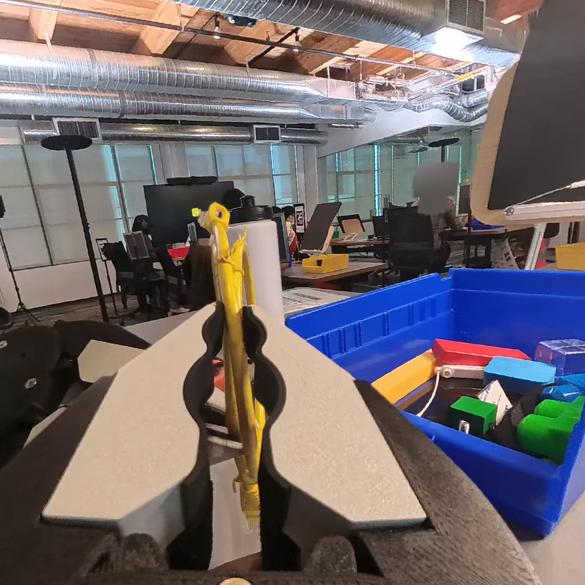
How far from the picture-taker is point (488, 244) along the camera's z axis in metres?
4.44

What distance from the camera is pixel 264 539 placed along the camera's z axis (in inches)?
7.31

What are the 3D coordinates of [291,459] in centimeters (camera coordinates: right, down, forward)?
(-0.1, 3.3, 7.2)

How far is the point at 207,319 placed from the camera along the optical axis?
11.8cm

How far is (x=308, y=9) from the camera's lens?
332.3cm

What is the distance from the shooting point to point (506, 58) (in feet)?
17.55

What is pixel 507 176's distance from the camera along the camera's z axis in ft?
2.11

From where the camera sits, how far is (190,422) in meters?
0.08

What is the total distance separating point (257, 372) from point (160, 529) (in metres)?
0.05

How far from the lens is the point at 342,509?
6.3cm

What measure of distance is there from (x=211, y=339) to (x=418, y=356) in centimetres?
39.9

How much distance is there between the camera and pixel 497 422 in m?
0.32

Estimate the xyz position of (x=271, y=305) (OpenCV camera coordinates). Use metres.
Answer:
(-0.034, 0.023, 0.535)

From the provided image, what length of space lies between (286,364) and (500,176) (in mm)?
652

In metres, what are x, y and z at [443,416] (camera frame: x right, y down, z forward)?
(0.130, 0.114, 0.348)
